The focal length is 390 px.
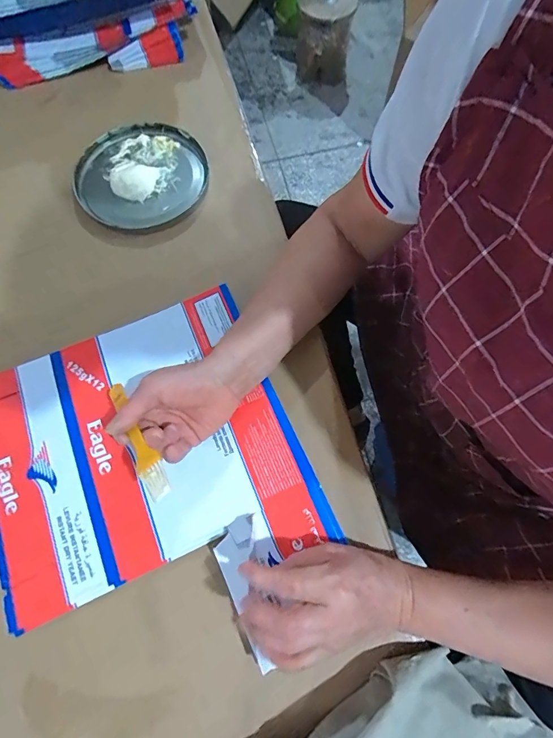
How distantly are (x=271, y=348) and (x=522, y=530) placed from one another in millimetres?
306

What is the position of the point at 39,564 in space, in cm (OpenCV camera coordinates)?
(-21.3, 17.6, 34.8)

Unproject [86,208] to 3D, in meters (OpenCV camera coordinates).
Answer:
(-0.236, -0.200, 0.482)

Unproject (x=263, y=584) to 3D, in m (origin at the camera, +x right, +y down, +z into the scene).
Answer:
(-0.010, 0.157, 0.282)

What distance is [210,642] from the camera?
0.338m

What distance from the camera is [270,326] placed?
36.6 cm

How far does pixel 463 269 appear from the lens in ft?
0.735

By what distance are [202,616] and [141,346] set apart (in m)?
0.268

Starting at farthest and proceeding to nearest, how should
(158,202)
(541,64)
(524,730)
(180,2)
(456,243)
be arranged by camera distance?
(180,2)
(158,202)
(524,730)
(456,243)
(541,64)

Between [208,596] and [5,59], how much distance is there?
0.720 meters

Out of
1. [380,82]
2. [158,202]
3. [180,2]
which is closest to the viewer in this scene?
[158,202]

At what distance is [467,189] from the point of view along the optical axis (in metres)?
0.213

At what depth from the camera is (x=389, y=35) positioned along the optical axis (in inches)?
66.06

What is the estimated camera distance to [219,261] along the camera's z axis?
48.2cm

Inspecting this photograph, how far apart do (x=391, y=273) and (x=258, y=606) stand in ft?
1.371

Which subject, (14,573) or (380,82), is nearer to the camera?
(14,573)

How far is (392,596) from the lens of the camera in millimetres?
298

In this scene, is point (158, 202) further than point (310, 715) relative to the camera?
Yes

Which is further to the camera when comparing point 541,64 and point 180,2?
point 180,2

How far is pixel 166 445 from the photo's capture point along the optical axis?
33.4 cm

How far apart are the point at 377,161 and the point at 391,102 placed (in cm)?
4.2

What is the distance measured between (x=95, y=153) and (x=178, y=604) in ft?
1.774

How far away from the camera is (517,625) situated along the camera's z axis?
0.275 metres
